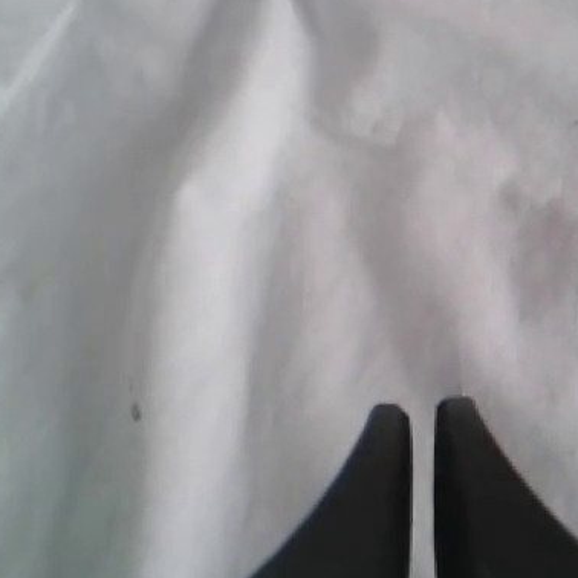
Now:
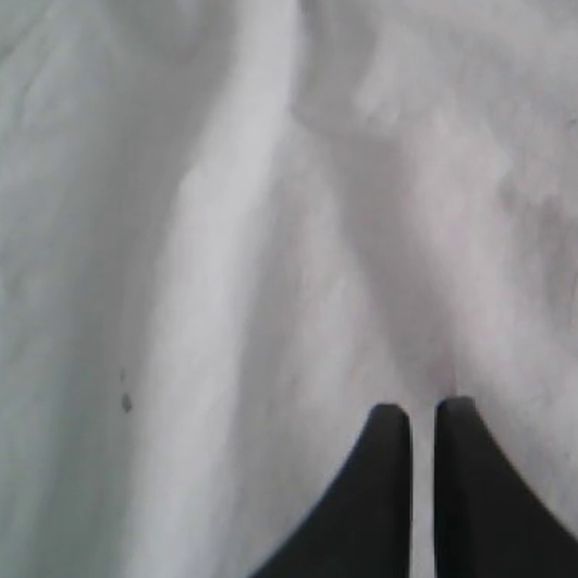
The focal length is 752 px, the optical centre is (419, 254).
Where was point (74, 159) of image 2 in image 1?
[82, 169]
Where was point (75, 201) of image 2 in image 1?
[85, 210]
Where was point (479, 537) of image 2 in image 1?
on the gripper
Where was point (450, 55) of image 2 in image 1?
[451, 58]
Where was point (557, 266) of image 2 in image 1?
[561, 266]
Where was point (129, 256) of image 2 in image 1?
[138, 263]
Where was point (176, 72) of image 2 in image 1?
[181, 81]
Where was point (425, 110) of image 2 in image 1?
[428, 114]
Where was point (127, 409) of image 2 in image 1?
[136, 418]
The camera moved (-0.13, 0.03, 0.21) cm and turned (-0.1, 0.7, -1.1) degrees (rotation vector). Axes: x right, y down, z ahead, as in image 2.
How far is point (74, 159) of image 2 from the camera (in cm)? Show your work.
Match in image 1: (82, 169)
Lens distortion: small
Without the rotation = (82, 169) rotated by (0.1, -0.7, 1.1) degrees = (73, 161)
Shift in y = 161 − 159 = 2 px, too small to triangulate
Depth ≈ 23.7 cm
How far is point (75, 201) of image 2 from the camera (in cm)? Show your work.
Match in image 1: (85, 210)
Lens distortion: small
Without the rotation = (85, 210) rotated by (0.1, -0.7, 1.1) degrees = (75, 202)
Shift in y = 202 − 201 = 1 px, too small to triangulate
Depth ≈ 23.2 cm
